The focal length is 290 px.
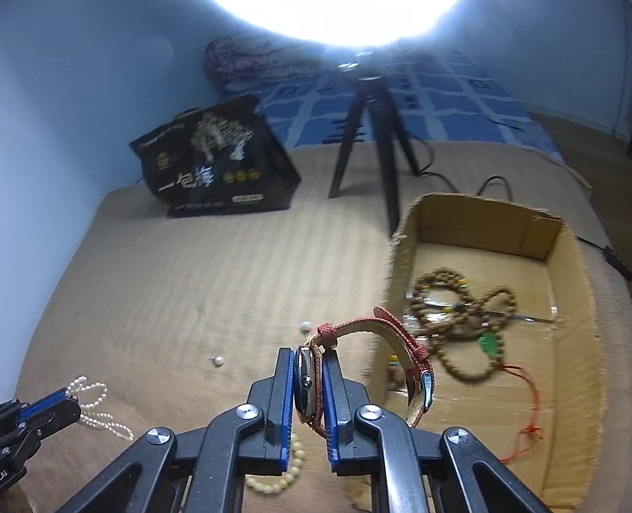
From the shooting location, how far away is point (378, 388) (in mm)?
180

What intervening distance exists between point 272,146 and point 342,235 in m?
0.14

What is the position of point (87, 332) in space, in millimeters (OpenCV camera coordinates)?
(-352, 110, 328)

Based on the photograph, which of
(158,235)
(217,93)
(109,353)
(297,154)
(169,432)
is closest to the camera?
(169,432)

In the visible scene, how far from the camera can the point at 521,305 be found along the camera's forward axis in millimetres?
220

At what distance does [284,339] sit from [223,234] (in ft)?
0.63

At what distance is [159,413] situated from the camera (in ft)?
0.76

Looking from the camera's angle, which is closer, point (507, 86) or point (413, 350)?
point (413, 350)

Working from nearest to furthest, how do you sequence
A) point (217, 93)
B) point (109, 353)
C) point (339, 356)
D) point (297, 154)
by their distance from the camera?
point (339, 356), point (109, 353), point (297, 154), point (217, 93)

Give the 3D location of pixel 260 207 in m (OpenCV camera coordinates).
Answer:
(-0.077, -0.069, 0.390)

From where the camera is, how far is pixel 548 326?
19.8 centimetres

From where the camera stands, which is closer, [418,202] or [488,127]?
[418,202]

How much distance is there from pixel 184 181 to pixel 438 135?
439 mm

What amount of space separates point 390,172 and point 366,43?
0.443 feet

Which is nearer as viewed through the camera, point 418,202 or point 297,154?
point 418,202

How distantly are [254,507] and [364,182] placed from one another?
399mm

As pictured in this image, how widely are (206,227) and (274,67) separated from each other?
2.616ft

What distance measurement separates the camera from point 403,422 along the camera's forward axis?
7.1 centimetres

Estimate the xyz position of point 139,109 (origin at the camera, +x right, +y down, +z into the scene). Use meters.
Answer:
(-0.504, -0.444, 0.643)

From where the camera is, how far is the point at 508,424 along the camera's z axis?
0.16 m

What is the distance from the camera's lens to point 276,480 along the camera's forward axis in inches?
6.98

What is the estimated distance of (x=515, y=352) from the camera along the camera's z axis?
19.6 cm

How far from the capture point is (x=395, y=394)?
20.1 cm
